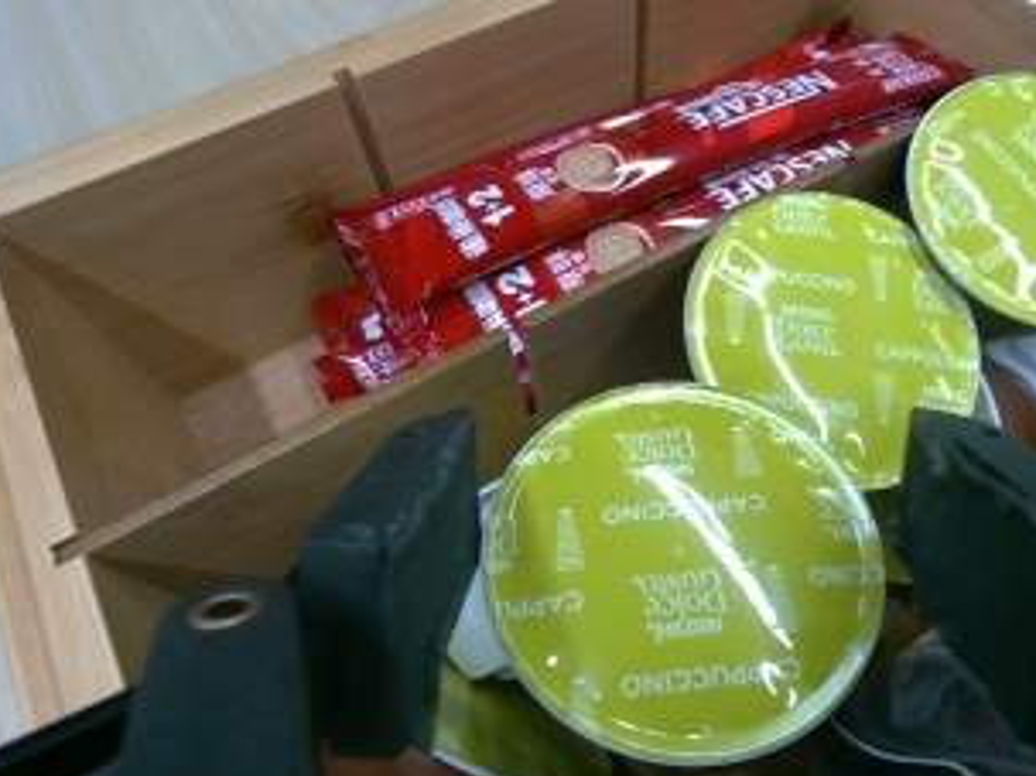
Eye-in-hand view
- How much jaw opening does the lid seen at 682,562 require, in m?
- around 0.045 metres
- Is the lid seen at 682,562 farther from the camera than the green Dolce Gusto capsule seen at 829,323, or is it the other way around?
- the green Dolce Gusto capsule
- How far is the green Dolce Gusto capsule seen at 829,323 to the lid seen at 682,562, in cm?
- around 5.7 centimetres
